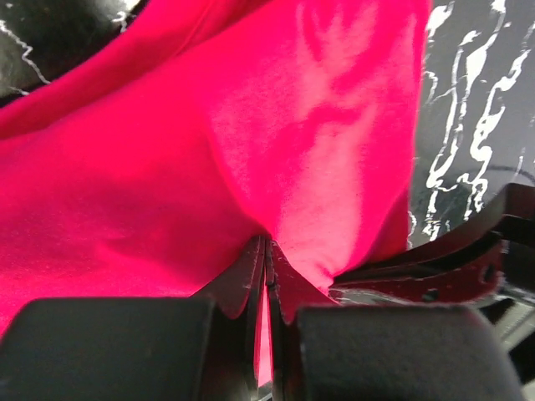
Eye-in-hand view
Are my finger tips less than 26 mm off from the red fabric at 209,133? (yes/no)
no
